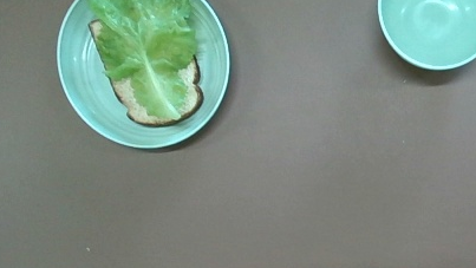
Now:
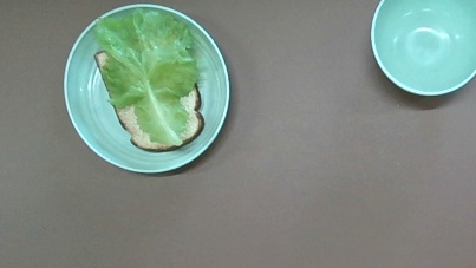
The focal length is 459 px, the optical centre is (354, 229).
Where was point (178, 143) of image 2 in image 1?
[177, 117]
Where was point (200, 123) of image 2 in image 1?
[199, 97]
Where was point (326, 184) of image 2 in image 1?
[329, 162]
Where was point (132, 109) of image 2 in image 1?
[128, 81]
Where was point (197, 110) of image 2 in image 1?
[196, 83]
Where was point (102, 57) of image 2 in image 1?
[96, 26]
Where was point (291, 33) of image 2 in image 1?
[294, 3]
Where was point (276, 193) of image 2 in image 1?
[278, 170]
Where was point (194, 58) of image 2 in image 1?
[192, 28]
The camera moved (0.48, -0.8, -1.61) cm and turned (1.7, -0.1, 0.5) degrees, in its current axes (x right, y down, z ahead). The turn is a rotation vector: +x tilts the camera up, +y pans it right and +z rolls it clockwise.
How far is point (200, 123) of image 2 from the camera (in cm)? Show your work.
Same point in image 1: (199, 97)
Lens distortion: small
With the camera's turn undone = (199, 97) rotated by (-1.7, 0.1, -0.5) degrees = (200, 113)
Parallax in y = 113 - 123 = -10 px
Pixels from centre = 113 - 229 = -116 px
Depth = (focal length × move down - pixels from centre × move ahead) / parallax = (459 × (-0.8) - (-116) × (-1.61)) / (-10) = (-367.2 - 186.76) / (-10) = -553.96 / (-10) = 55.4 cm
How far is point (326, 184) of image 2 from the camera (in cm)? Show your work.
Same point in image 1: (329, 162)
Lens distortion: small
With the camera's turn undone = (329, 162) rotated by (-1.7, 0.1, -0.5) degrees = (329, 176)
Parallax in y = 176 - 184 = -8 px, too small to triangulate
Estimated depth ≈ 57.8 cm
